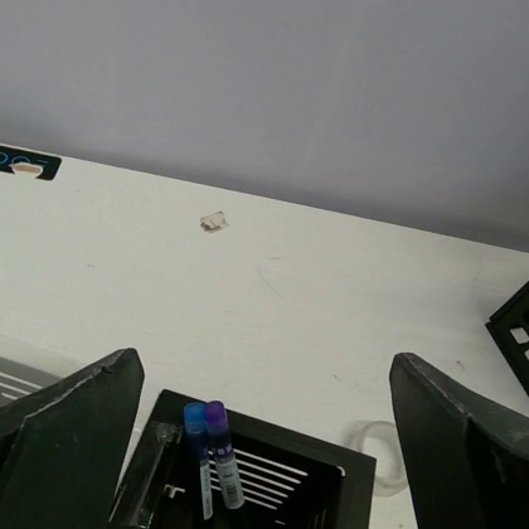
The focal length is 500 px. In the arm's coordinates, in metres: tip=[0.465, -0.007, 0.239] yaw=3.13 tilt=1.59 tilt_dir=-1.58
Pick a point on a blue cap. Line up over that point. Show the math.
Blue cap: at (194, 409)
Where the gripper would land: (213, 474)
Offset right in the image ≈ -0.013 m
Offset up in the image ≈ 0.021 m
Image right, in the arm's axes = (cos(yaw), sin(yaw)) = (cos(3.13), sin(3.13)) = (-1.000, 0.012)
Image up, in the arm's axes = (-sin(yaw), cos(yaw)) = (-0.012, -1.000)
Move = offset right × image right + offset up × image up = -0.013 × (-1.000, 0.012) + 0.021 × (-0.012, -1.000) = (0.013, -0.021) m
Goal = tip + move = (0.465, -0.007) + (0.013, -0.021) = (0.478, -0.028) m
Length of the move = √(0.013² + (-0.021)²) = 0.025 m
Already lined up (within 0.02 m)? 0.025 ≥ 0.02, so no
